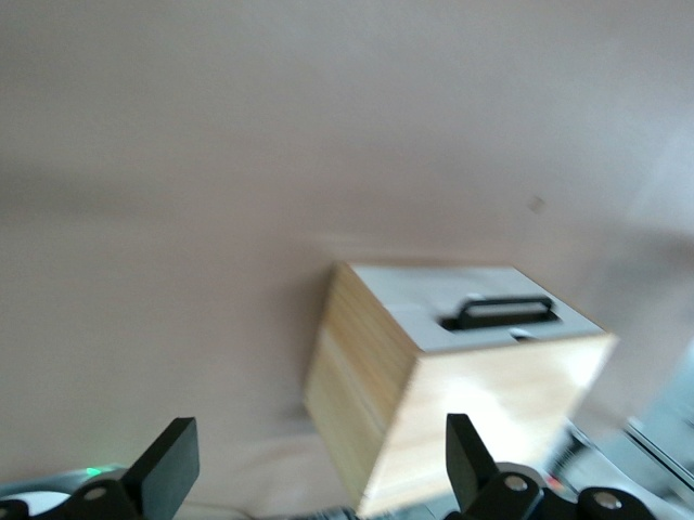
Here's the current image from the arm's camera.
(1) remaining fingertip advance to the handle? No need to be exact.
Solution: 35 cm
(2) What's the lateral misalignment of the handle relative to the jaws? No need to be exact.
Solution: right: 20 cm
